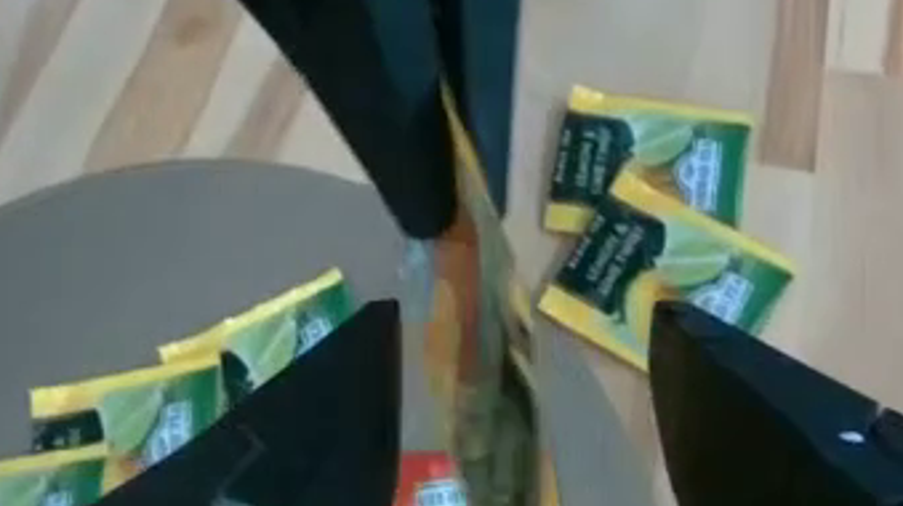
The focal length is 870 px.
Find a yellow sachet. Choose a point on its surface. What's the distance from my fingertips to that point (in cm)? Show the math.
Where the fingertips would meet: pixel (547, 351), depth: about 10.9 cm
Yellow sachet: pixel (653, 256), depth: about 33.2 cm
Forward = object depth - fingertip depth = 33.2 - 10.9 = 22.3 cm
Right of the fingertips: about 6.2 cm
Down from the fingertips: about 0.2 cm
Straight-line distance = sqrt(forward^2 + right^2 + down^2) = sqrt(22.3^2 + 6.2^2 + 0.2^2) = 23.1 cm
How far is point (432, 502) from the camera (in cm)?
29.9
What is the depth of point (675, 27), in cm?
38.4
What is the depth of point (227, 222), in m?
0.359
